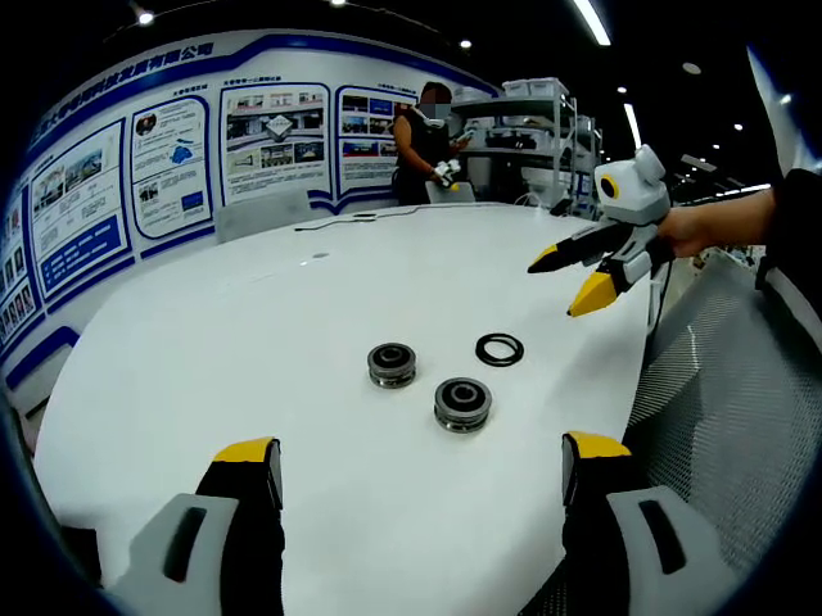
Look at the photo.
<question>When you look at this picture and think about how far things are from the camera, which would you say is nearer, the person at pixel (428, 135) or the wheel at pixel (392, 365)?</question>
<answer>wheel</answer>
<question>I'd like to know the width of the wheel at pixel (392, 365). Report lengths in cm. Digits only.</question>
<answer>3.9</answer>
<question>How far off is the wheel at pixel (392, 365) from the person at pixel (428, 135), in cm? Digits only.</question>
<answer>163.5</answer>
